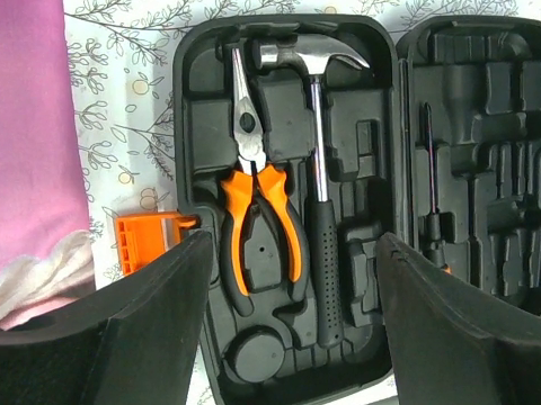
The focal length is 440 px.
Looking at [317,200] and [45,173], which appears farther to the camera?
[317,200]

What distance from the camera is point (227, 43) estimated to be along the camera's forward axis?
0.258m

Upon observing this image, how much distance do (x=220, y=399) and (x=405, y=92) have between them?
9.05 inches

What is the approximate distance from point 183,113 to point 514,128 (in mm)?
263

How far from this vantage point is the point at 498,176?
1.095 ft

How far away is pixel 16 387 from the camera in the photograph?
0.052 metres

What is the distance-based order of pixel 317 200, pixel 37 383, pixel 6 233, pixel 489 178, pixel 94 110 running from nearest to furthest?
1. pixel 37 383
2. pixel 6 233
3. pixel 94 110
4. pixel 317 200
5. pixel 489 178

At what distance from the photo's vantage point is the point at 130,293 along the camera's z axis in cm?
9.3

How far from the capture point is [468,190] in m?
0.328

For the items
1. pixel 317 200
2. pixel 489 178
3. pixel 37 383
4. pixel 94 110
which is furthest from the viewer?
pixel 489 178

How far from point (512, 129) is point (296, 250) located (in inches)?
8.14

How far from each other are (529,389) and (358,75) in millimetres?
255

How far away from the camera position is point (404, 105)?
11.25 inches

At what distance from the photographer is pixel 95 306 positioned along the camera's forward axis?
0.086 meters

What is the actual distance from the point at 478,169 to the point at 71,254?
290 mm

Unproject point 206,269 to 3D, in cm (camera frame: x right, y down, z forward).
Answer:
(-1.9, 2.0, 13.4)

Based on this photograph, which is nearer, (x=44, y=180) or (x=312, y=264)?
(x=44, y=180)

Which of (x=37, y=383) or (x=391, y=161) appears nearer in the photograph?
(x=37, y=383)

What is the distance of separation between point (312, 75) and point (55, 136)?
148 mm

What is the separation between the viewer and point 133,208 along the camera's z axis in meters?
0.273

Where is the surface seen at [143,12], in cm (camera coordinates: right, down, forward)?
(-7.4, -11.0, 25.5)

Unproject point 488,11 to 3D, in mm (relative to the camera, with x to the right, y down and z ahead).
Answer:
(175, -153, 331)

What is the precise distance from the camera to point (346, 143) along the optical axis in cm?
28.1
